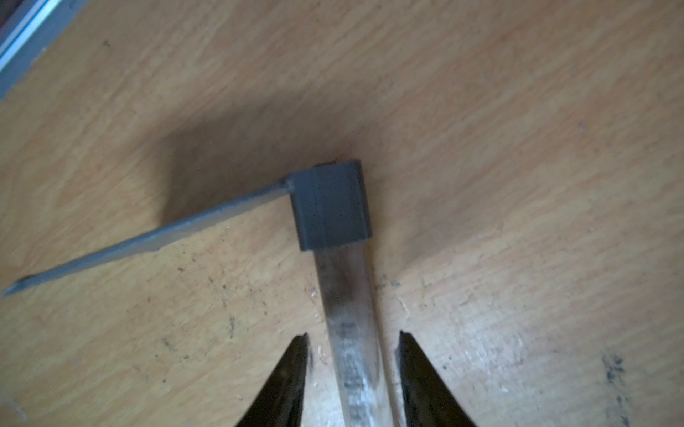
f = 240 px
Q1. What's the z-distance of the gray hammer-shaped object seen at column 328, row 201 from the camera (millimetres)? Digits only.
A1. 92

